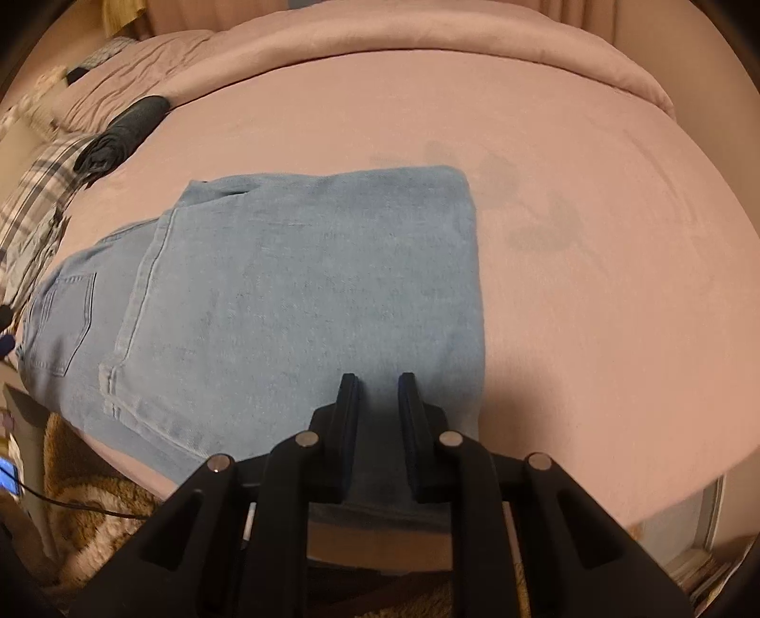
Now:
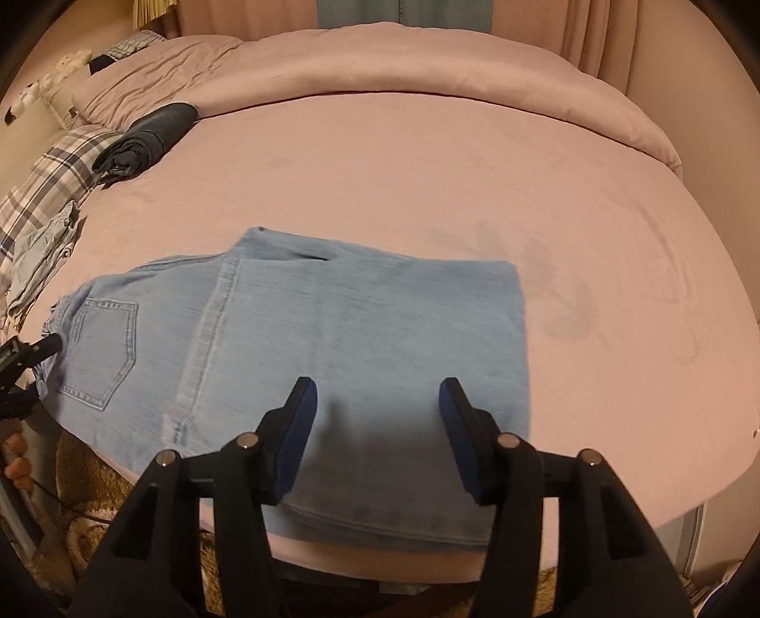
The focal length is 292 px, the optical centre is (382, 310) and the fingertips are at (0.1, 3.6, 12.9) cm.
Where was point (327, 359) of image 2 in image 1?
[240, 289]
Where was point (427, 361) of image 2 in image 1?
[348, 282]
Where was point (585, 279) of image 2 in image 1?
[562, 192]
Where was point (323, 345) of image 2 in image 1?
[238, 276]
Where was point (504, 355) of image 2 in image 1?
[446, 269]
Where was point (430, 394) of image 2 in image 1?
[350, 320]
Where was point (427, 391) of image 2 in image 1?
[347, 316]
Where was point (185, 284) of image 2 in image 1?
[137, 246]
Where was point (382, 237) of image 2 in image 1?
[321, 168]
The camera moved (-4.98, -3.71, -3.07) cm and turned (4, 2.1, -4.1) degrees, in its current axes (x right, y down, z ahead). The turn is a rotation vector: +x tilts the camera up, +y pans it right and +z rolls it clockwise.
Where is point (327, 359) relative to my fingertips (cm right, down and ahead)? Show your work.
In image 1: (240, 289)
Lens distortion: too large to triangulate
Depth ≈ 17.4 cm
Right of the camera = (x − centre x) × depth ÷ focal length = (327 − 382) × 17.4 ÷ 292 = -3.3 cm
Down from the camera = (y − centre y) × depth ÷ focal length = (359 − 310) × 17.4 ÷ 292 = 2.9 cm
From the fingertips = (right, down, depth) − fingertips = (-3.3, 2.9, 17.4) − (0.1, 3.6, 12.9) = (-3.4, -0.7, 4.5) cm
Between the fingers? no
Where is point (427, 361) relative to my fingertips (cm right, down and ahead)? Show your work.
In image 1: (348, 282)
Lens distortion: small
Corrected for the turn = (348, 282) rotated by (-4, -2.1, 4.1) degrees = (339, 300)
Disparity in x = 339 − 427 = -88 px
Pixels from centre = 339 − 382 = -43 px
Depth = (focal length × move right − pixels from centre × move ahead) ÷ disparity = (292 × (-4.98) − (-43) × (-3.07)) ÷ (-88) = (-1454.16 − 132.01) ÷ (-88) = -1586.17 ÷ (-88) = 18.0 cm
Right of the camera = (x − centre x) × depth ÷ focal length = (427 − 382) × 18.0 ÷ 292 = 2.8 cm
Down from the camera = (y − centre y) × depth ÷ focal length = (361 − 310) × 18.0 ÷ 292 = 3.1 cm
From the fingertips = (right, down, depth) − fingertips = (2.8, 3.1, 18.0) − (0.1, 3.6, 12.9) = (2.7, -0.5, 5.1) cm
Between the fingers? no
